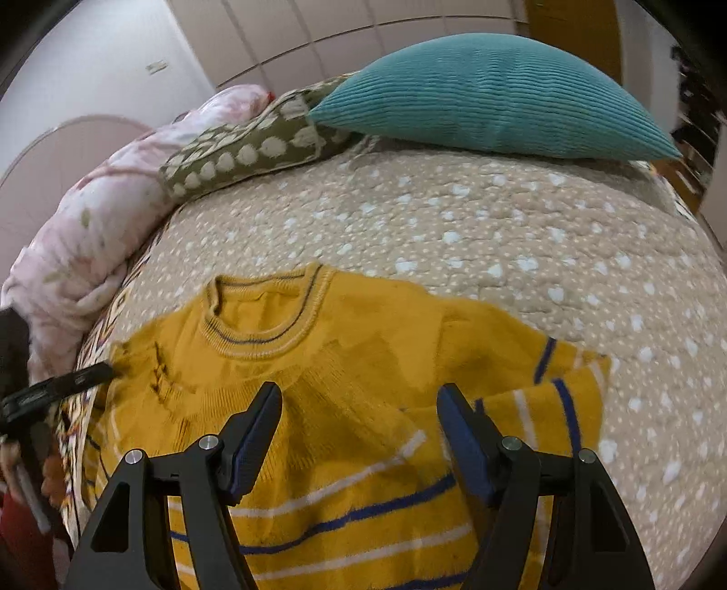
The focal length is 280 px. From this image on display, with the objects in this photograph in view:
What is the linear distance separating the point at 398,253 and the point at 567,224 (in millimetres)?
151

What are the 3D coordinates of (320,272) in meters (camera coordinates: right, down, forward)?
(-0.028, -0.029, 0.204)

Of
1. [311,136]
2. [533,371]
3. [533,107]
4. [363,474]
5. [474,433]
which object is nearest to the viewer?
[474,433]

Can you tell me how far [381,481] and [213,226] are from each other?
408 millimetres

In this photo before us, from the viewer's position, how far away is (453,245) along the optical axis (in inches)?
8.20

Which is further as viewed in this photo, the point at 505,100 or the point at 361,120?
the point at 361,120

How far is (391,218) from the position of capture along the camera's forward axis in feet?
0.812

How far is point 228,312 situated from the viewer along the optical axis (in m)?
0.233

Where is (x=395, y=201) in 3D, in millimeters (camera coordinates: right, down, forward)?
(36, -109, 256)

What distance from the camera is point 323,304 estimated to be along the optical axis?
0.191 m

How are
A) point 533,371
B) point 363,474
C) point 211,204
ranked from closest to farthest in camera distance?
point 363,474
point 533,371
point 211,204

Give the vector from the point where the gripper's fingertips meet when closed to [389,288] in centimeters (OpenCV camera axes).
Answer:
(1.8, -5.2, 4.9)

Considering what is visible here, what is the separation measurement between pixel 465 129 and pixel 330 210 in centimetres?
17.1

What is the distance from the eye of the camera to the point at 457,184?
23.3 centimetres

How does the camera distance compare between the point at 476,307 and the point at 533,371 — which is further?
the point at 476,307

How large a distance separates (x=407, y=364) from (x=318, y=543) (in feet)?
0.333

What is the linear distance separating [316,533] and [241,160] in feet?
1.469

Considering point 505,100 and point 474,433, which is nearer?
point 474,433

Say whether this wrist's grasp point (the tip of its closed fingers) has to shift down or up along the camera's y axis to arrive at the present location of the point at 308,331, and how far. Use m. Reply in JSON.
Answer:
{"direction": "up", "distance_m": 0.024}

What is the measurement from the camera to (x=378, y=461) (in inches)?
4.28

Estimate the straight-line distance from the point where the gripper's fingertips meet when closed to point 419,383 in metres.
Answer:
0.030

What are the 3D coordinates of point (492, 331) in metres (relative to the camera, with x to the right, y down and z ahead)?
(0.074, 0.010, 0.143)

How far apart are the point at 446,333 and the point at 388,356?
0.034 metres

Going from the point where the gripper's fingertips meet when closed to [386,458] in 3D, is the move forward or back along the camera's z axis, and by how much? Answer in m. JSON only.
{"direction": "back", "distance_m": 0.022}

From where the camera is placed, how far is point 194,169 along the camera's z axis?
38.9 cm

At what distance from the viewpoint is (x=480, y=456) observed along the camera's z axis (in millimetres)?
67

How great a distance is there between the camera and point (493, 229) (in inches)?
8.03
